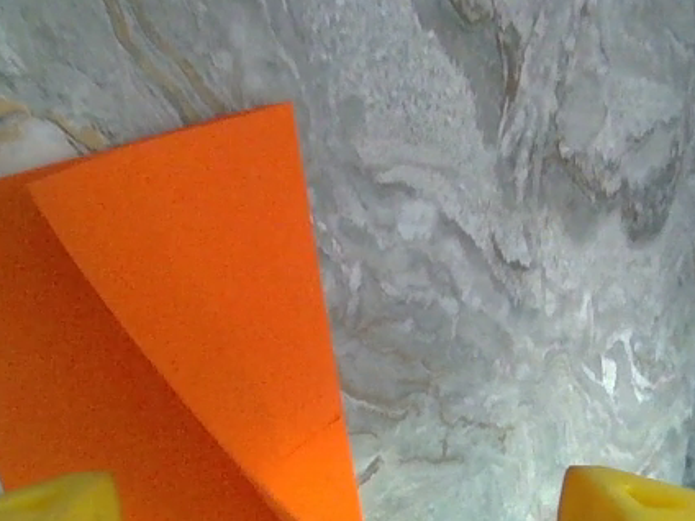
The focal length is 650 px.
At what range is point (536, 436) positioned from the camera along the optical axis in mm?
331

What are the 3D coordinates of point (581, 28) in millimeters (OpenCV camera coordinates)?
(113, -113, 315)

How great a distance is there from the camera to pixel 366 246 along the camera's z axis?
21.2 cm

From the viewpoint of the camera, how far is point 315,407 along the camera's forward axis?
0.199m

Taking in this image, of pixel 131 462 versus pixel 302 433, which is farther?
pixel 302 433

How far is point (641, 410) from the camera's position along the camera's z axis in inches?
18.22

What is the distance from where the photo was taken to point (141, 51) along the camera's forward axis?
14.4 cm

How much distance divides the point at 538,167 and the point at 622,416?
0.726 ft

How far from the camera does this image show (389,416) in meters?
0.232

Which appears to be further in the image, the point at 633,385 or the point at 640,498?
the point at 633,385

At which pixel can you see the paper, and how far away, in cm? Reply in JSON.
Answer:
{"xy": [158, 344], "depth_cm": 15.2}

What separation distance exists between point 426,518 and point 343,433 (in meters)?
0.075

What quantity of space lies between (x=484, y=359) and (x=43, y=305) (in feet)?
0.641

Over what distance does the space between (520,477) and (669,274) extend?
0.778 ft

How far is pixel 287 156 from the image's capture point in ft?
0.585

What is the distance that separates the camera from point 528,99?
283 mm

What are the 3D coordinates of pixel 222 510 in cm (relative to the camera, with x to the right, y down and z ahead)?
(-3.4, 6.8, 17.2)

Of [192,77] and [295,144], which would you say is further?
[295,144]
